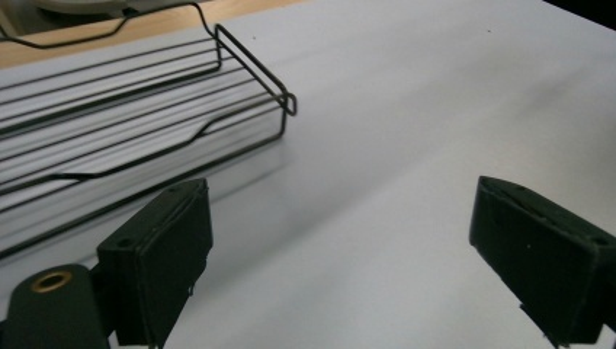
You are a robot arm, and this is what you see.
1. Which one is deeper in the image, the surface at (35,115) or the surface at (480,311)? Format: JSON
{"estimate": "surface at (35,115)"}
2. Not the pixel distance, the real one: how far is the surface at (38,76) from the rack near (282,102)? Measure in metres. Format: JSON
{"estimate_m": 0.216}
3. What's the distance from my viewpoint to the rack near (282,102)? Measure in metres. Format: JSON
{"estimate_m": 0.233}
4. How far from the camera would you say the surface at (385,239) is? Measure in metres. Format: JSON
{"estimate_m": 0.197}
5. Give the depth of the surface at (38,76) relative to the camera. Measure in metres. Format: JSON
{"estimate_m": 0.266}
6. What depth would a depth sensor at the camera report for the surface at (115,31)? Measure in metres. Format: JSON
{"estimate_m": 0.337}
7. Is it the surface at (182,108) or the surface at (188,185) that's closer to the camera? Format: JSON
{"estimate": "surface at (188,185)"}
